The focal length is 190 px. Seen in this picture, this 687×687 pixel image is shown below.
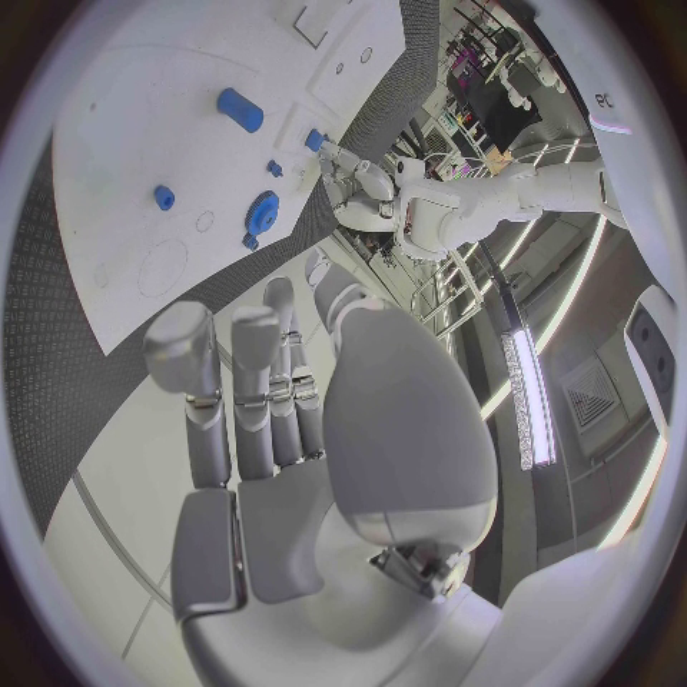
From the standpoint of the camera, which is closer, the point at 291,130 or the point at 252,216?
the point at 291,130

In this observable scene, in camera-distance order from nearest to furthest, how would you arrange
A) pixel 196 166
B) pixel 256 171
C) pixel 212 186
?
pixel 196 166
pixel 212 186
pixel 256 171

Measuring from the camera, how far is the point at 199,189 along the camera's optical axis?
0.138 m

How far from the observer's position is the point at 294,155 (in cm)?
22.0

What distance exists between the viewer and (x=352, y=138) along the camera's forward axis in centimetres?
31.3

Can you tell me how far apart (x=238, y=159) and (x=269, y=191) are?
9.1 centimetres

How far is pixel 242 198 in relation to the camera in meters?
0.205

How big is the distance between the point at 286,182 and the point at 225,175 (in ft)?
0.421

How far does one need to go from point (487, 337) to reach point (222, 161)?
285.3 cm

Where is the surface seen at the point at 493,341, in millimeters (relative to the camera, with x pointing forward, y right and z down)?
(2002, 2000, -10)

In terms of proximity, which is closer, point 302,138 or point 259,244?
point 302,138

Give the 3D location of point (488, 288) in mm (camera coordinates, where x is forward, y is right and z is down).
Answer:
(2325, 2272, -647)

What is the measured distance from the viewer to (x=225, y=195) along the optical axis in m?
0.175

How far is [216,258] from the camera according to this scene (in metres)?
0.241

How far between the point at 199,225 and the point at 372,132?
0.417m

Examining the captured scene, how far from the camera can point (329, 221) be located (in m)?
0.641

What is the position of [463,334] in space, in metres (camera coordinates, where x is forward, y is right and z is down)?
(2.375, 1.768, -0.091)

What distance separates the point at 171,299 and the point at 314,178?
0.294 meters

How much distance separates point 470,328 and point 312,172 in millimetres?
2784

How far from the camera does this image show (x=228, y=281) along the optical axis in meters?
0.321

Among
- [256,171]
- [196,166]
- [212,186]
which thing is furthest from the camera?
[256,171]

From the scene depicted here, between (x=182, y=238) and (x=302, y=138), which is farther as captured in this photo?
(x=302, y=138)

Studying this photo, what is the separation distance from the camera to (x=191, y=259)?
0.193 meters
